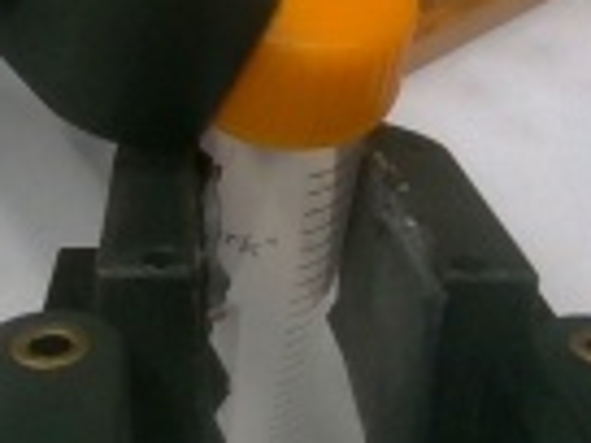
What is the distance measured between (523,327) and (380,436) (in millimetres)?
20

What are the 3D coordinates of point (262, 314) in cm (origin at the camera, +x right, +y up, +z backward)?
(-0.4, -1.0, -9.9)

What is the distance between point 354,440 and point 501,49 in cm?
14.6

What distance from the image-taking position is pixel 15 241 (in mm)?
248

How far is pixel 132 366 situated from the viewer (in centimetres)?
7.6

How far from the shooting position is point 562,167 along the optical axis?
28.1 cm

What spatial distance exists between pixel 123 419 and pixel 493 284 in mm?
31

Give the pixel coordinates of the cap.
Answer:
[328, 23]

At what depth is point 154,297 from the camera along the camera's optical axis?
0.244ft

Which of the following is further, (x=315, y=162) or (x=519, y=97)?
(x=519, y=97)

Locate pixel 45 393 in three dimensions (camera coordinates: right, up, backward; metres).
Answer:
(-0.017, -0.012, -0.065)

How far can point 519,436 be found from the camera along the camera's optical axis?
8.0cm

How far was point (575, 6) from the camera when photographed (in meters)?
0.325

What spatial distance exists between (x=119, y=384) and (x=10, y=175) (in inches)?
8.22

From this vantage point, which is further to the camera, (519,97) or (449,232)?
(519,97)

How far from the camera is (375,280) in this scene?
0.090 metres

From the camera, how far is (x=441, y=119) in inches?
11.37
